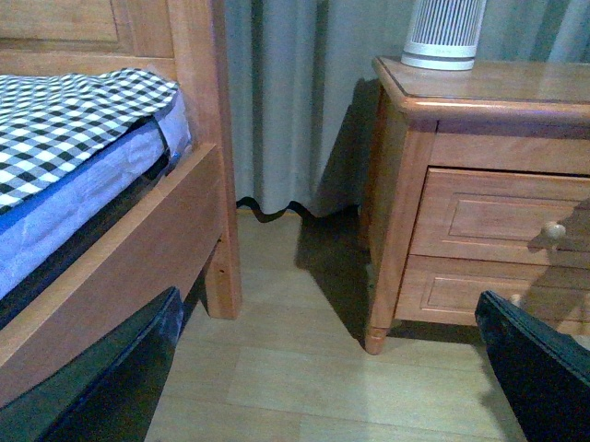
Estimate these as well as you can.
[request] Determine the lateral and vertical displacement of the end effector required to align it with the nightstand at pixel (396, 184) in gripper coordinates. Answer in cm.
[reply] right by 12.9, down by 12.9
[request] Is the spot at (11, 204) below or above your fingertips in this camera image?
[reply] above
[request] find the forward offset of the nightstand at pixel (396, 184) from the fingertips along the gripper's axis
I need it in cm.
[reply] 37.8
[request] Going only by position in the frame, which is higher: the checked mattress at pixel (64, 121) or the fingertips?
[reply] the checked mattress at pixel (64, 121)
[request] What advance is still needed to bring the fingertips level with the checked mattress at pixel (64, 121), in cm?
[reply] 26.1
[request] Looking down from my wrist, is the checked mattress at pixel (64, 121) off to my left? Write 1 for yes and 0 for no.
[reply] 1
